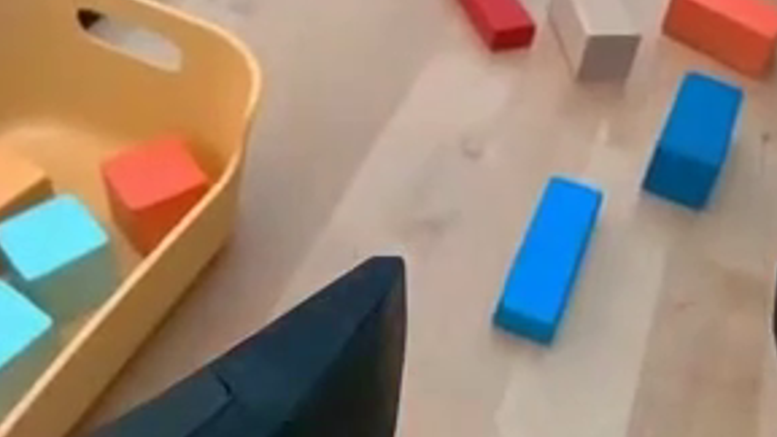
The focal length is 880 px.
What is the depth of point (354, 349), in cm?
8.1
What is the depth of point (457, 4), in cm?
48.8
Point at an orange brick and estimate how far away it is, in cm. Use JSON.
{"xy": [724, 17], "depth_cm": 47.1}
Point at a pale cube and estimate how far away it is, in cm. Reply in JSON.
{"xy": [592, 17], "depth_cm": 45.0}
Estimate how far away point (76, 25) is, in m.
0.34
